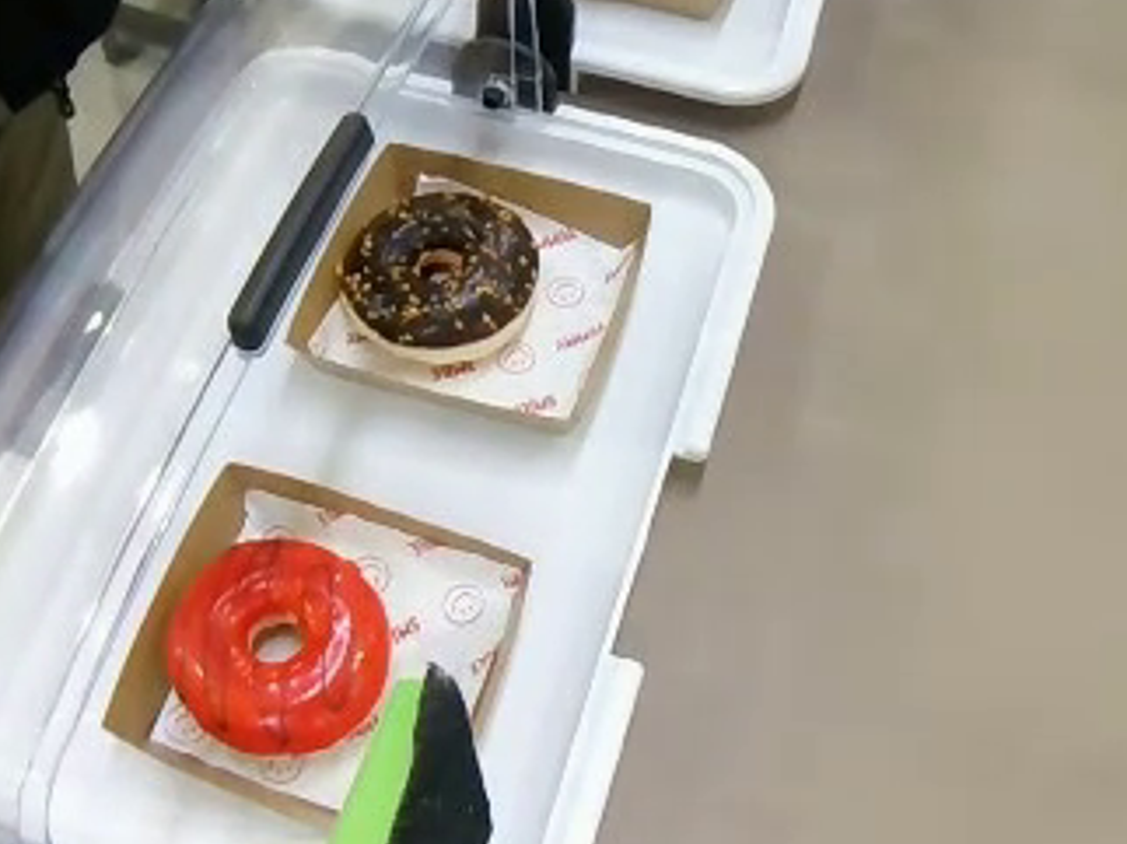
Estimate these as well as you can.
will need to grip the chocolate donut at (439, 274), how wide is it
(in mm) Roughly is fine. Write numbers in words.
ninety-four millimetres
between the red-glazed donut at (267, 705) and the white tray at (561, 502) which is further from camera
the white tray
